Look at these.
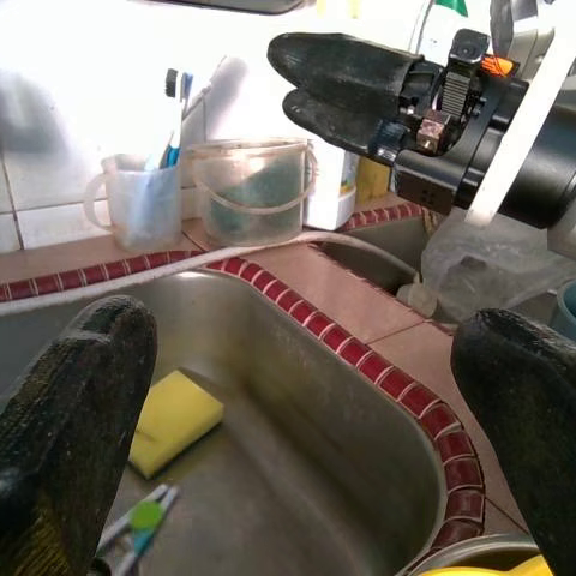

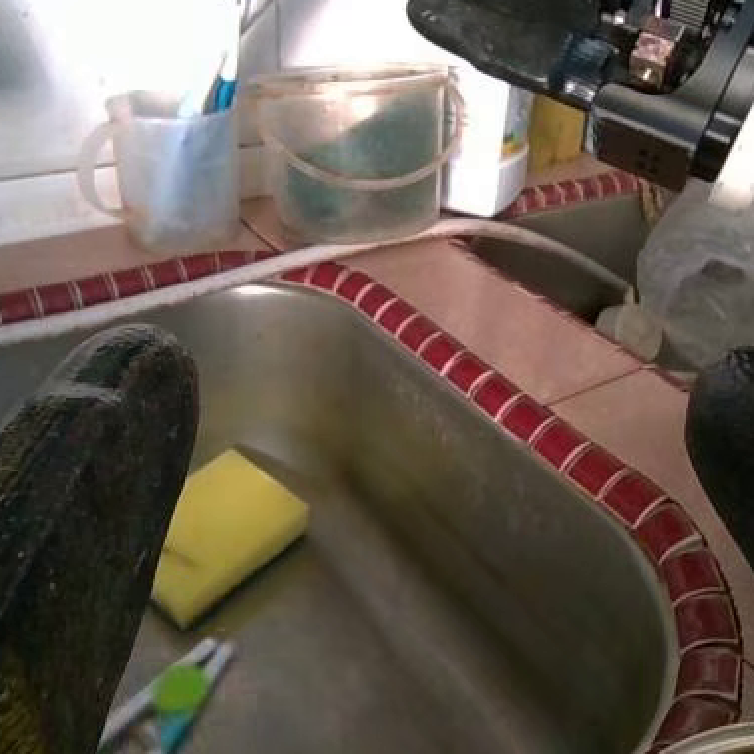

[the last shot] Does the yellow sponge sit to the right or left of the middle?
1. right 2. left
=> 2
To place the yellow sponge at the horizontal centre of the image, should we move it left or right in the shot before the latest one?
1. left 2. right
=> 2
